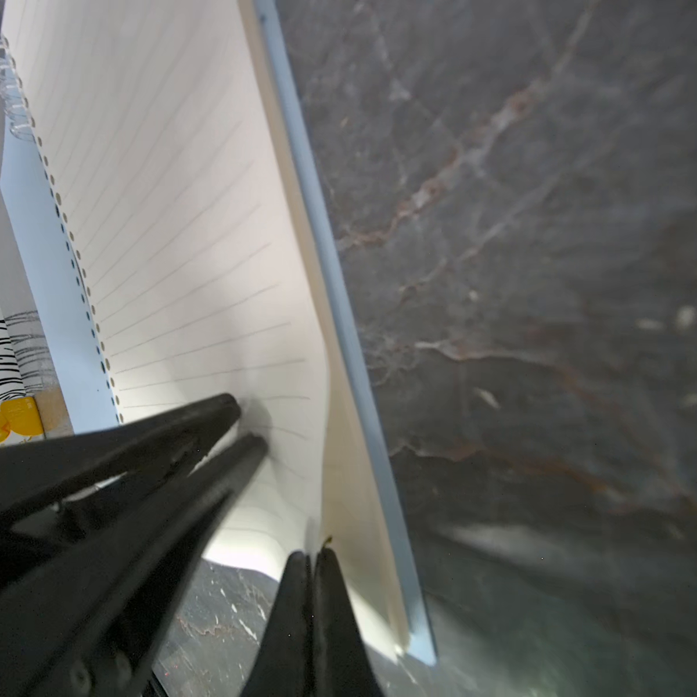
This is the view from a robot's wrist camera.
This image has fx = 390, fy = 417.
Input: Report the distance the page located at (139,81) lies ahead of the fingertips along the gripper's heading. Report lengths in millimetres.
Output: 67
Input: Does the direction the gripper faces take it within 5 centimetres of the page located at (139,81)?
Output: No
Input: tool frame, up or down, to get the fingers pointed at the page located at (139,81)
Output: up
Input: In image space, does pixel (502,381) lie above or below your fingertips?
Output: Above
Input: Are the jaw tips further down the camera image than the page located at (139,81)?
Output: Yes
